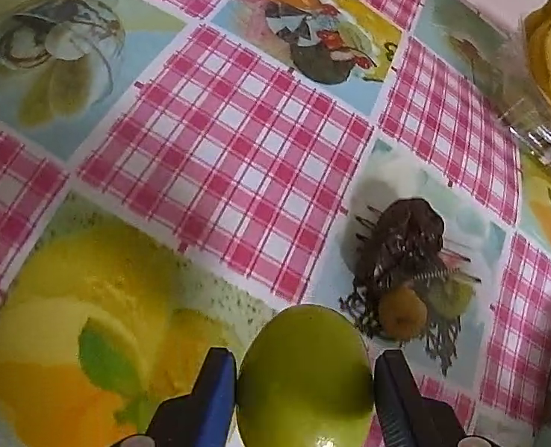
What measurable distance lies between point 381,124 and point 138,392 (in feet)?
0.668

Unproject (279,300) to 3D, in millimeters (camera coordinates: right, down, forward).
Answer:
(2, 36, 211)

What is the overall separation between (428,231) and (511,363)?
112mm

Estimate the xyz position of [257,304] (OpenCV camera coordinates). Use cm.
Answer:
(-0.8, 3.7, 20.6)

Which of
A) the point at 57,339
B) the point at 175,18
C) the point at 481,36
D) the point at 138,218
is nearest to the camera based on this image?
the point at 57,339

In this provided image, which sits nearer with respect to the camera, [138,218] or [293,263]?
[138,218]

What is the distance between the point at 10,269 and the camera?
6.64 inches

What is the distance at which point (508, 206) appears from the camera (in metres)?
0.292

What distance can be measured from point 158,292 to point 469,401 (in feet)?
0.590

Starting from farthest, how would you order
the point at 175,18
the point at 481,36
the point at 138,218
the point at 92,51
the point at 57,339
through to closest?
the point at 481,36
the point at 175,18
the point at 92,51
the point at 138,218
the point at 57,339

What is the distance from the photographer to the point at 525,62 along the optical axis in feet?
0.967

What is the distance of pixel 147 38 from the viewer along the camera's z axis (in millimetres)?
235

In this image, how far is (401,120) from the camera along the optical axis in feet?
0.922

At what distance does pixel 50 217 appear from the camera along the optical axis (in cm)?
18.3

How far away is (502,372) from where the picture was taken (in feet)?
0.809

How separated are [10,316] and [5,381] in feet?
0.088

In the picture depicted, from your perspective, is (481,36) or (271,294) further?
(481,36)

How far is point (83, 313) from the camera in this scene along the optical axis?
6.89 inches

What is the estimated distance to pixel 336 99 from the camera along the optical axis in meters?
0.267

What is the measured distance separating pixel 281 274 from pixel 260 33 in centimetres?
14.9

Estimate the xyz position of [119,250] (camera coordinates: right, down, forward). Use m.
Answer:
(-0.067, 0.011, 0.190)

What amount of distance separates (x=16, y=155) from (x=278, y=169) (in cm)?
13.1

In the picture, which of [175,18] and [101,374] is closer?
[101,374]
